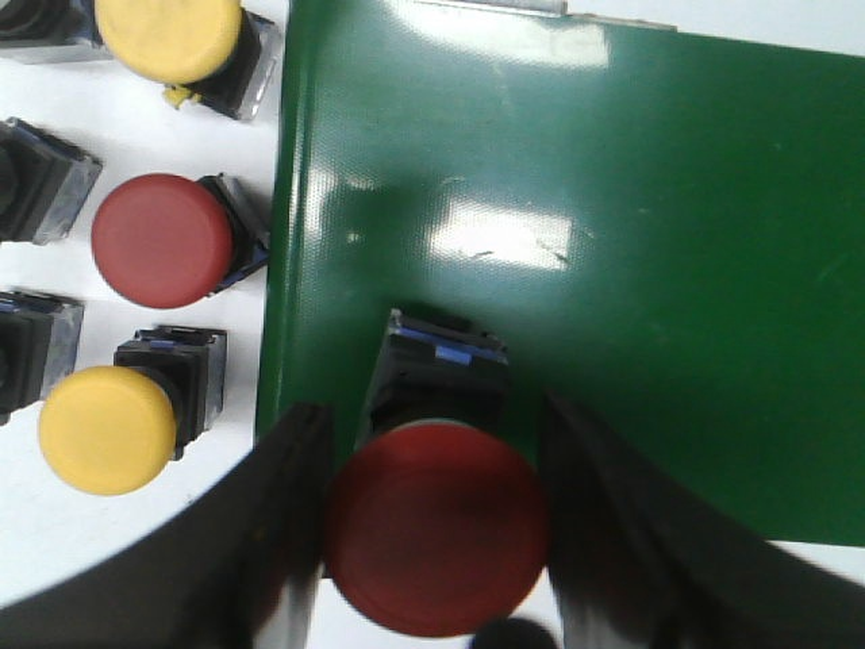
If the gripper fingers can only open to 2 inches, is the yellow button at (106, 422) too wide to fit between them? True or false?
False.
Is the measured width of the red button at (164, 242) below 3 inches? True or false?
True.
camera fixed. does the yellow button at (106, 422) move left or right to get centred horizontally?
Right.
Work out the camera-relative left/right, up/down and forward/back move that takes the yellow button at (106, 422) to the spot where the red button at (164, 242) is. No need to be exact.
Right 1 inch, up 2 inches and back 0 inches.
